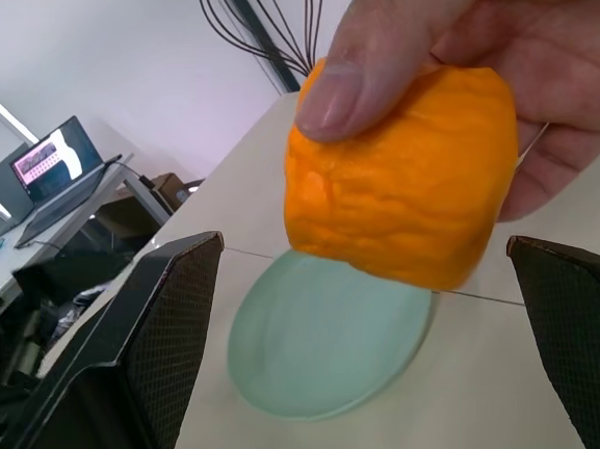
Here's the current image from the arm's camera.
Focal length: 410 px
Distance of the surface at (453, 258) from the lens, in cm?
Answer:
10.3 centimeters.
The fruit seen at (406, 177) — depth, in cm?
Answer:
9.6 centimeters.
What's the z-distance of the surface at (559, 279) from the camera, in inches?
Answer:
3.2 inches.
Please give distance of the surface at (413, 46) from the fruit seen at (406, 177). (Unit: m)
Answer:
0.028 meters.
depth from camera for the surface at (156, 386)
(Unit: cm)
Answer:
6.5 centimeters.
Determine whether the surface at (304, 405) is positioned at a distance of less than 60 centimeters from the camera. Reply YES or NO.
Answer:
YES.
